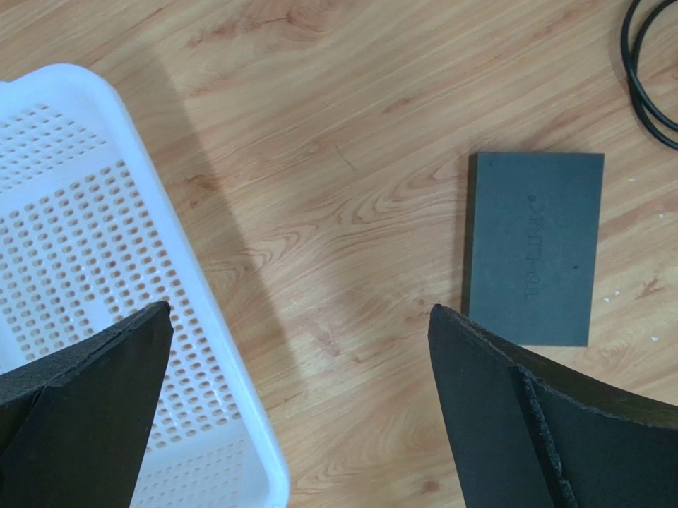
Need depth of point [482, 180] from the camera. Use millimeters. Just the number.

380

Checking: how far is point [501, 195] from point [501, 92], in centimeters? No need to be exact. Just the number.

9

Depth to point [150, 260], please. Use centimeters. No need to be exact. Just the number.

40

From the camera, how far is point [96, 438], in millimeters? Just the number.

91

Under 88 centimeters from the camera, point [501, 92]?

Yep.

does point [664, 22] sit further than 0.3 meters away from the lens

Yep.

